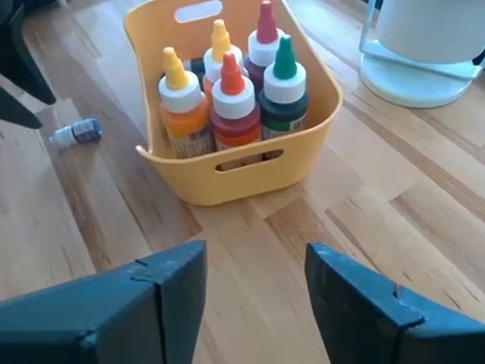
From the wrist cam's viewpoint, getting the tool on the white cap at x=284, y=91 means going up.
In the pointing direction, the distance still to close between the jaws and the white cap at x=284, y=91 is 13.9cm.
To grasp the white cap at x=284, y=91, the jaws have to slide right.
